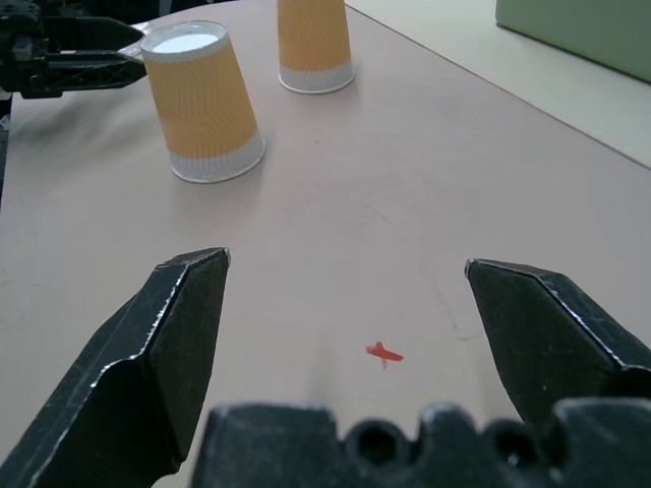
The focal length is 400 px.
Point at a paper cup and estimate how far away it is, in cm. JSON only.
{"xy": [214, 139], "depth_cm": 26.1}
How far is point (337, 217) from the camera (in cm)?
24.7
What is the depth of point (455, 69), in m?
0.384
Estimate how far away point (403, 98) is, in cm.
35.0
